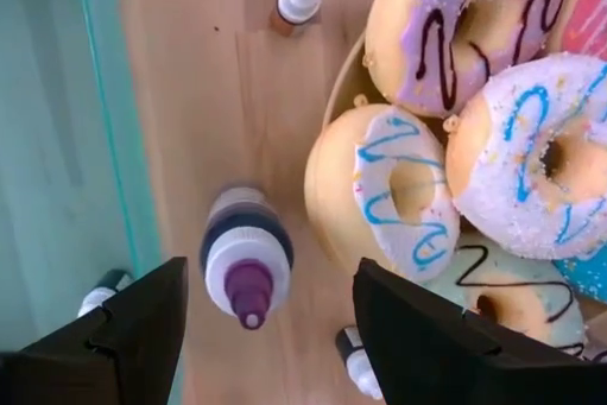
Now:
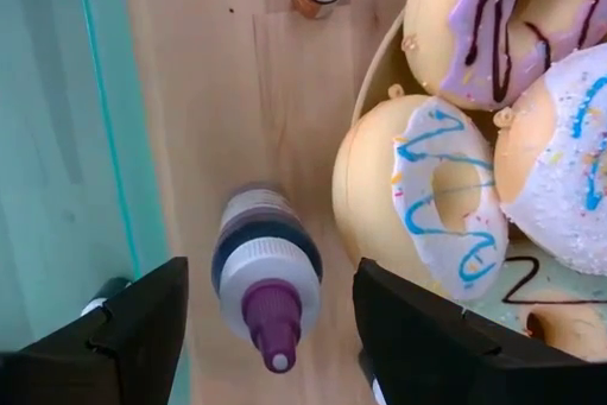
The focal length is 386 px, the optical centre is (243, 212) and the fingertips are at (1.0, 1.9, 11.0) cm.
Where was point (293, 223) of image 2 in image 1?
[271, 216]
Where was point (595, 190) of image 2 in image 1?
[525, 185]
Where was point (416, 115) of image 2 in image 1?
[375, 122]
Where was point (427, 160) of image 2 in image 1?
[384, 161]
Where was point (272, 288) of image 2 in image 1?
[249, 267]
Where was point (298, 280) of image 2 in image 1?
[271, 260]
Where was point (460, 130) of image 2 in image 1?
[415, 134]
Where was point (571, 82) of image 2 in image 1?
[503, 94]
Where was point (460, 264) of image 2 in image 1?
[414, 250]
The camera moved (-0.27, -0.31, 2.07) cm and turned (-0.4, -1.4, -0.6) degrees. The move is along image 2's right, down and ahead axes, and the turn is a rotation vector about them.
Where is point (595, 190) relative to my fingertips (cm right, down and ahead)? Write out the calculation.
Same point in image 1: (525, 185)
Lens distortion: small
Without the rotation = (525, 185) rotated by (0.4, 1.4, 0.6) degrees = (540, 185)
Disparity in x = 540 - 595 = -55 px
Pixels from centre = 540 - 243 = 297 px
Depth = (focal length * move right - pixels from centre * move ahead) / disparity = (386 * (-0.27) - 297 * 2.07) / (-55) = (-104.22 - 614.79) / (-55) = -719.01 / (-55) = 13.1 cm
Right of the camera ~ 12.1 cm
Down from the camera ~ -0.7 cm
Offset = (right, down, depth) - fingertips = (12.1, -0.7, 13.1) - (1.0, 1.9, 11.0) = (11.1, -2.6, 2.1) cm
Between the fingers? no
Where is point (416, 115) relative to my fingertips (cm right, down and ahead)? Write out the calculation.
Same point in image 1: (375, 122)
Lens distortion: small
Without the rotation = (375, 122) rotated by (0.4, 1.4, 0.6) degrees = (387, 120)
Disparity in x = 387 - 416 = -29 px
Pixels from centre = 387 - 243 = 144 px
Depth = (focal length * move right - pixels from centre * move ahead) / disparity = (386 * (-0.27) - 144 * 2.07) / (-29) = (-104.22 - 298.08) / (-29) = -402.3 / (-29) = 13.9 cm
Right of the camera = (x - centre x) * depth / focal length = (416 - 243) * 13.9 / 386 = 6.2 cm
Down from the camera = (y - centre y) * depth / focal length = (115 - 212) * 13.9 / 386 = -3.5 cm
Offset = (right, down, depth) - fingertips = (6.2, -3.5, 13.9) - (1.0, 1.9, 11.0) = (5.2, -5.4, 2.9) cm
Between the fingers? no
